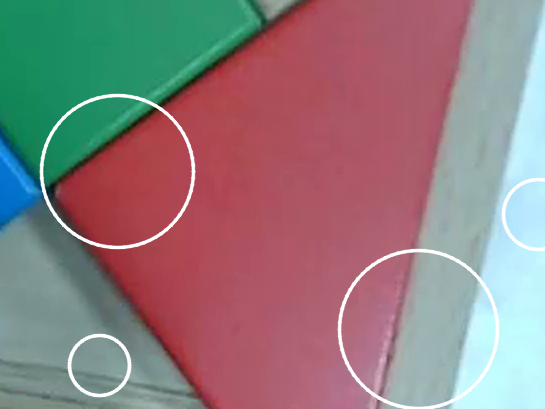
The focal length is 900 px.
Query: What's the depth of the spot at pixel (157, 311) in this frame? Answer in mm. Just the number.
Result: 133
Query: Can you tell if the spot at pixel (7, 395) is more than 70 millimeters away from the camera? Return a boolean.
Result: true
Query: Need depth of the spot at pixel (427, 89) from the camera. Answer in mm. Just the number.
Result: 137
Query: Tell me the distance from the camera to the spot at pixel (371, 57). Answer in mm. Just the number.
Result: 135
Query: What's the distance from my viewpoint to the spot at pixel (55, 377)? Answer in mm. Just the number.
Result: 135
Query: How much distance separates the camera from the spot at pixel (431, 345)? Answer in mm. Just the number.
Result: 141
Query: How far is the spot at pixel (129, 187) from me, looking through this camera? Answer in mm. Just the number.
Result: 130
